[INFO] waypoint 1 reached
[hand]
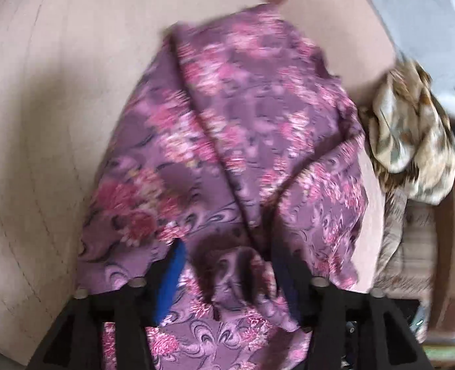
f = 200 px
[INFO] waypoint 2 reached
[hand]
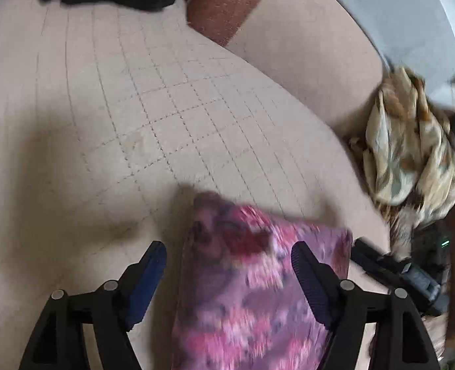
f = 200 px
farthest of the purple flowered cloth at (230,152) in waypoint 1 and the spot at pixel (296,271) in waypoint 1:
the purple flowered cloth at (230,152) in waypoint 1
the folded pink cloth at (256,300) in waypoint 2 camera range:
5.1 inches
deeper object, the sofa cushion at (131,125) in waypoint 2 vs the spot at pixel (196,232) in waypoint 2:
the sofa cushion at (131,125) in waypoint 2
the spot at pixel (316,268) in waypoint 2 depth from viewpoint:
3.1 inches
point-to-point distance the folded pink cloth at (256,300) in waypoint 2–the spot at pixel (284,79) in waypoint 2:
14.2 inches
